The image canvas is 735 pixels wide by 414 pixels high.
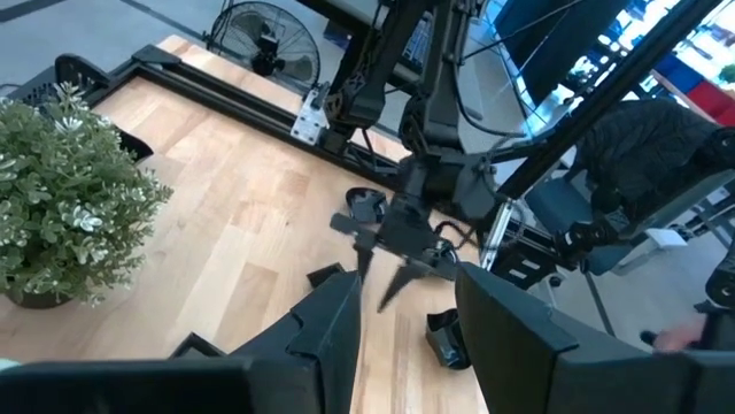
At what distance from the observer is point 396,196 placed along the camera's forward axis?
0.475m

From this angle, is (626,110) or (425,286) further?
(626,110)

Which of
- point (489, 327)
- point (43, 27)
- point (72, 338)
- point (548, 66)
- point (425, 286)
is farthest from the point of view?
point (548, 66)

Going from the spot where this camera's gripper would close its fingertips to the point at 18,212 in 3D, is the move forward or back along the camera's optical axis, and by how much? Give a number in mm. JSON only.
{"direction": "forward", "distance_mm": 135}

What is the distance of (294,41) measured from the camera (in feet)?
5.771

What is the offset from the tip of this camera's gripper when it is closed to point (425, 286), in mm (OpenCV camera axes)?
(83, 110, 521)

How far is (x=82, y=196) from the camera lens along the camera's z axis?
0.288 meters

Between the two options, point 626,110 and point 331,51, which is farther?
point 331,51

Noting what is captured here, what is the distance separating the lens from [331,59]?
2558 mm

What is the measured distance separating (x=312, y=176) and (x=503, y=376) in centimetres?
62.7

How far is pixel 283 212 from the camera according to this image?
59.4cm

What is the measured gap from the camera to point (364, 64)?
24.73 inches

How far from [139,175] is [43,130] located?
0.072 m

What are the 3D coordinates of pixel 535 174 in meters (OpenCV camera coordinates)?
(0.314, -0.069, 0.704)

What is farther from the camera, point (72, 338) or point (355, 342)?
point (72, 338)

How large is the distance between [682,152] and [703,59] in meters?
2.612

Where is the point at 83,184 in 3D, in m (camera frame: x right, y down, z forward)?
(-0.224, -0.020, 0.287)

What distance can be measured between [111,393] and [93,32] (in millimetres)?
2450

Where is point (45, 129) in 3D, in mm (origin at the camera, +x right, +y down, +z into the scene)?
(-242, -60, 273)

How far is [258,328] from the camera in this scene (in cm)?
45.7

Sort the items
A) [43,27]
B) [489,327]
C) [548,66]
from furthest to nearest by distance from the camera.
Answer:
1. [548,66]
2. [43,27]
3. [489,327]

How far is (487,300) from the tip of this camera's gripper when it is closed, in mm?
32

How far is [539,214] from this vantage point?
1.744m

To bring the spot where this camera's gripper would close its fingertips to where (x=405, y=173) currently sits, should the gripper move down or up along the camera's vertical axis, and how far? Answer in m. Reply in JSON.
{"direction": "up", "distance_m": 0.069}

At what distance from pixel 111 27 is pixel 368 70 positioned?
203.6 centimetres

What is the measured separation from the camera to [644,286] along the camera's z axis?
8.723 ft

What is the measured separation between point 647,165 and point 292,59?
1.743 meters
